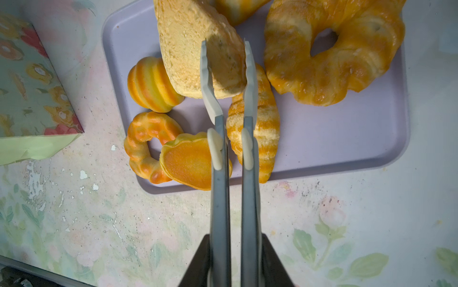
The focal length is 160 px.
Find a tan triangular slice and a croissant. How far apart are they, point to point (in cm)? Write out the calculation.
Tan triangular slice: pixel (189, 21), depth ~ 13.5 cm
Croissant: pixel (366, 23), depth ~ 15.2 cm
Difference across the image ~ 16.1 cm
Depth difference = 15.2 - 13.5 = 1.7 cm
Distance = sqrt(difference across the image**2 + depth difference**2) = sqrt(16.1**2 + 1.7**2) = 16.2 cm
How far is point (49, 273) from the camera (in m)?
0.406
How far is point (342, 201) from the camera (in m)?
0.219
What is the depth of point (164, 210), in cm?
29.1
